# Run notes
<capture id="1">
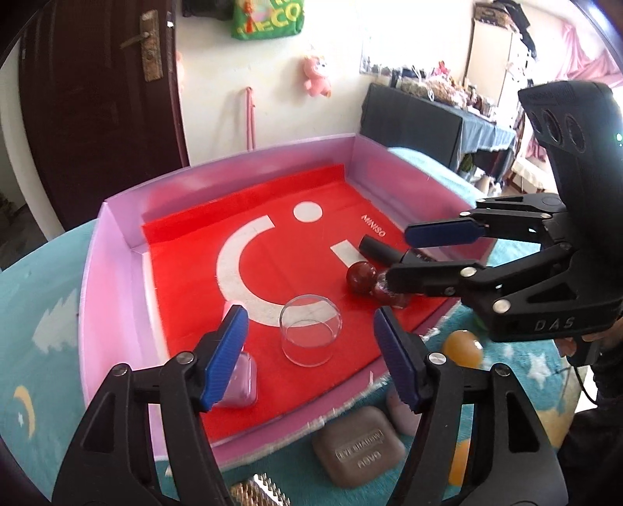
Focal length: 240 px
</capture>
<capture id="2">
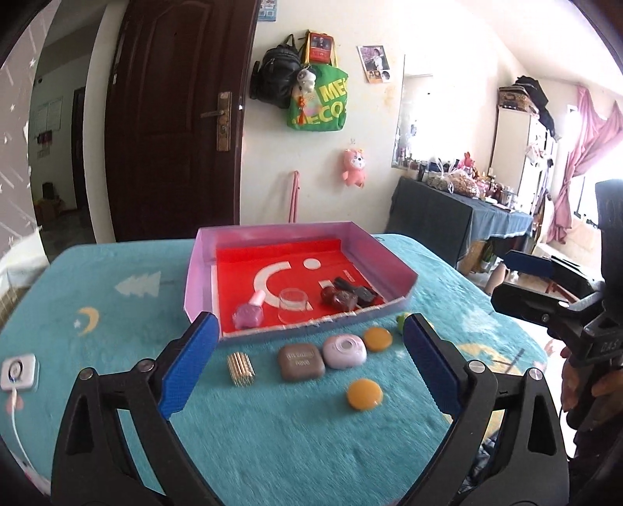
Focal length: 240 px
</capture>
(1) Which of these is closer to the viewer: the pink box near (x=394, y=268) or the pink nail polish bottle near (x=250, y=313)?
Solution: The pink nail polish bottle is closer.
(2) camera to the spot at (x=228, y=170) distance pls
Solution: Roughly 95.6 cm.
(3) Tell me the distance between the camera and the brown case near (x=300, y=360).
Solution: Maybe 24.0 cm.
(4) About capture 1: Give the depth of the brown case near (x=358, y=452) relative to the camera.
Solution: It's roughly 9.7 cm from the lens.
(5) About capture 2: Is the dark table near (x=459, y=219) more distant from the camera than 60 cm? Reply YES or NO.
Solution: YES
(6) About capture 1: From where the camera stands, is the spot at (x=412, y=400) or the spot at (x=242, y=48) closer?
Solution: the spot at (x=412, y=400)
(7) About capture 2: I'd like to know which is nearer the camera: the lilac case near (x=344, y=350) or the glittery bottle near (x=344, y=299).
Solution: That's the lilac case.
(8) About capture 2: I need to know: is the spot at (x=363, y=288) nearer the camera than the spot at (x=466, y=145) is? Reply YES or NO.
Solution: YES
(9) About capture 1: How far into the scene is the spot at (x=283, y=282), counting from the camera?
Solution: It's roughly 20.2 cm from the lens.
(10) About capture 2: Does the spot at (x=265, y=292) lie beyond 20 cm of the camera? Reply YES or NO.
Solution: YES
